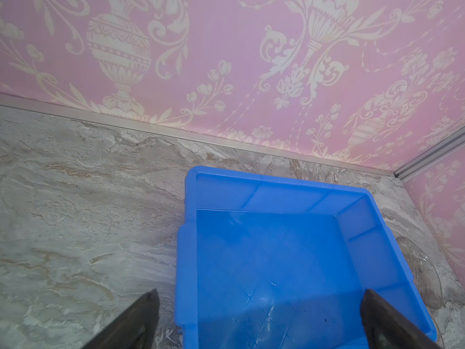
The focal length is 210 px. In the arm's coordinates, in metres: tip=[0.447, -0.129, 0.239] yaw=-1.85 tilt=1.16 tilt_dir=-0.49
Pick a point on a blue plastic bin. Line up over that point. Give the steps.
Blue plastic bin: at (285, 245)
Where the gripper would land: (194, 327)
Offset right in the image ≈ 0.162 m
Offset up in the image ≈ 0.128 m
Image right, in the arm's axes = (cos(yaw), sin(yaw)) = (cos(-1.85), sin(-1.85)) = (-0.276, -0.961)
Image up, in the arm's axes = (-sin(yaw), cos(yaw)) = (0.961, -0.276)
Move = offset right × image right + offset up × image up = 0.162 × (-0.276, -0.961) + 0.128 × (0.961, -0.276) = (0.078, -0.191) m
Target = tip + move = (0.447, -0.129) + (0.078, -0.191) = (0.525, -0.320) m
Distance to move = √(0.078² + (-0.191)²) = 0.206 m
Lined up already (within 0.02 m)? 0.206 ≥ 0.02, so no
